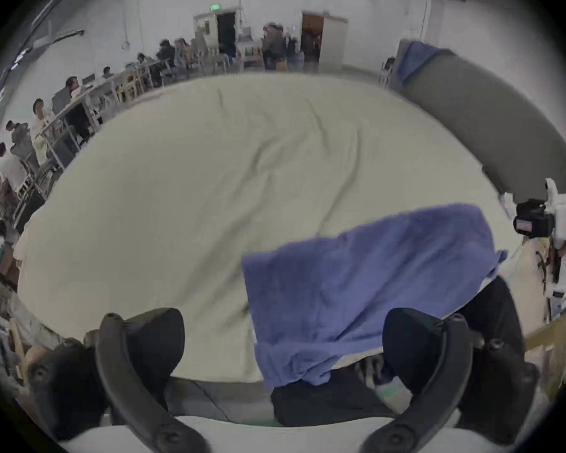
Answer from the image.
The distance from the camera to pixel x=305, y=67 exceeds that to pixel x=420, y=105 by 314.5 centimeters.
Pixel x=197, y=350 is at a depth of 15.8 centimeters.
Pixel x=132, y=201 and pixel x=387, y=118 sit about 84.5 centimeters from each other.
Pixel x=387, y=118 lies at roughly 55.2 centimeters from the camera.
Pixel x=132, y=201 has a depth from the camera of 26.5 centimeters.
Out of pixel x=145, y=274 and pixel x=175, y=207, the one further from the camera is pixel x=175, y=207.
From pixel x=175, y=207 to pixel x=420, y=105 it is 149.8 centimeters.
